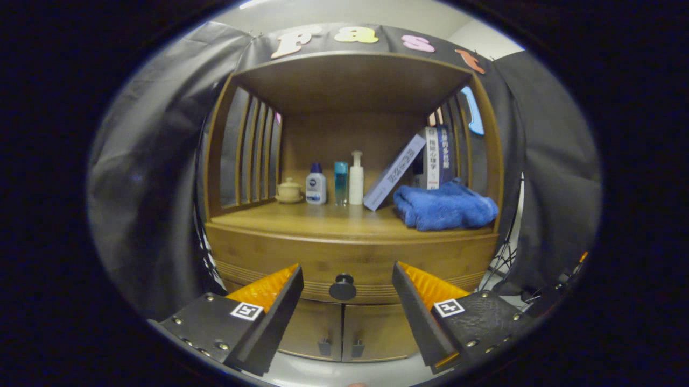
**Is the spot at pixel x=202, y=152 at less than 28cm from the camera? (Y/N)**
N

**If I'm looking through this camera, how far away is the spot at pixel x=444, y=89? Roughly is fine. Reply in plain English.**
That's 32cm.

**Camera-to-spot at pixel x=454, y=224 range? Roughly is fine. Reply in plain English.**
The camera is 25cm from the spot at pixel x=454, y=224.

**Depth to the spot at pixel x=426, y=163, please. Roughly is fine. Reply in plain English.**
42cm from the camera.

